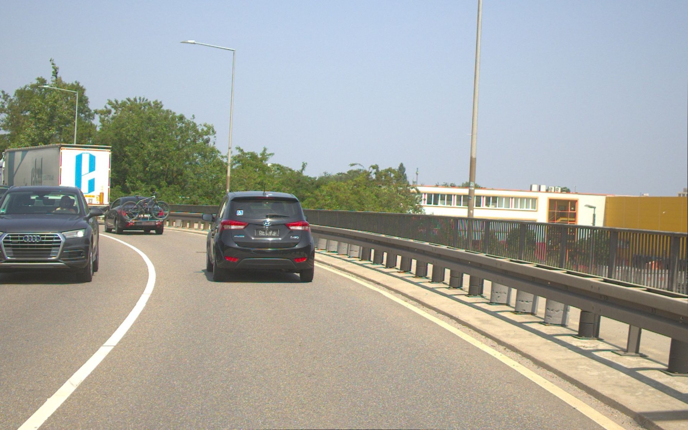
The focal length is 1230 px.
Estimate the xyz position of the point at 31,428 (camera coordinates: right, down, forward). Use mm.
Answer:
(-2032, 1416, 8050)

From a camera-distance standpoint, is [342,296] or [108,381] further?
[342,296]

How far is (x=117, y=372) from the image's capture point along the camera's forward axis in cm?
1058

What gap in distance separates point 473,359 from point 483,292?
6.00 metres

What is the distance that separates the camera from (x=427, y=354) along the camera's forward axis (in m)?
12.0

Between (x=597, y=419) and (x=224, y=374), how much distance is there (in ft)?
11.3

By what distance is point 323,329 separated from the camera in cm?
1410

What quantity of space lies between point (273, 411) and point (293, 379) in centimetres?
147

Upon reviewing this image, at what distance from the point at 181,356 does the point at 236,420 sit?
355 centimetres

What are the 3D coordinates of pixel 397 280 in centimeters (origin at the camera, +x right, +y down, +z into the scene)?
(97, 120, 2124)

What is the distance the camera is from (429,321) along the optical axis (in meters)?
15.2

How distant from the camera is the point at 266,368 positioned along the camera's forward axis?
36.0 ft

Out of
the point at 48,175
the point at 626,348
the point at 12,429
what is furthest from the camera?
the point at 48,175

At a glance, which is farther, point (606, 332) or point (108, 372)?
point (606, 332)

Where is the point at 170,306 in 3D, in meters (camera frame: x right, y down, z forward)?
(-2.34, 1.30, 16.76)

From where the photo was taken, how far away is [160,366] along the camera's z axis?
10969mm

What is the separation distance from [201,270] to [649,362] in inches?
581

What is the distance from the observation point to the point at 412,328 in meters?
14.3

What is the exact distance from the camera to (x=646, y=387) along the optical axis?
9466mm

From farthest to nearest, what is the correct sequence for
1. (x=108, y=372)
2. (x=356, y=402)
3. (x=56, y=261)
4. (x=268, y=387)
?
(x=56, y=261)
(x=108, y=372)
(x=268, y=387)
(x=356, y=402)

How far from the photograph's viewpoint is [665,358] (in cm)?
1119

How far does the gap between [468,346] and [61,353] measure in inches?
161

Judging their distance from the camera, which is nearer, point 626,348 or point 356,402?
point 356,402
